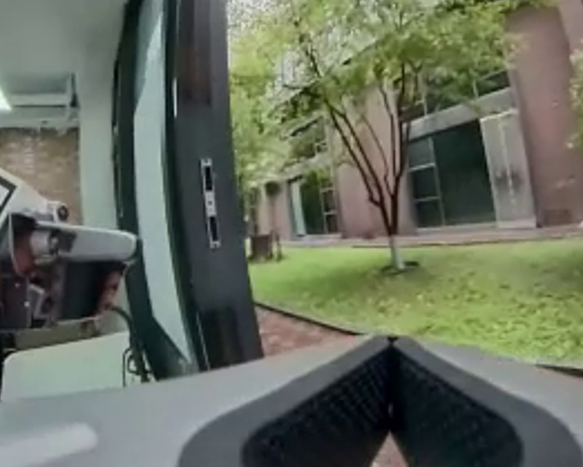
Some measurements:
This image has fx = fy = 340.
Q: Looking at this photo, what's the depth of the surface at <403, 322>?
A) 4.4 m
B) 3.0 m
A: B
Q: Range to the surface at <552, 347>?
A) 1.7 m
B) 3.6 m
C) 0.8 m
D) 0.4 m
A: A
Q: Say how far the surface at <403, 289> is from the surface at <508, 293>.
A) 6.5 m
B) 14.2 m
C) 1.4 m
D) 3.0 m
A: C
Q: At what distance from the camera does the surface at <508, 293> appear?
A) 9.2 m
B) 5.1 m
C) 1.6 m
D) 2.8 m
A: D
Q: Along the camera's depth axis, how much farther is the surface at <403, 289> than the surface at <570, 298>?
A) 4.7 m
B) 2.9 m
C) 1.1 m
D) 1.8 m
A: D
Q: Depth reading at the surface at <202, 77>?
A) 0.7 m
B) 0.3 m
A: A
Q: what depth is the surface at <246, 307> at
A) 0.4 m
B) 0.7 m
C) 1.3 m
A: B
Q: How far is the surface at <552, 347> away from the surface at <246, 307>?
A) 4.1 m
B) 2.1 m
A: B
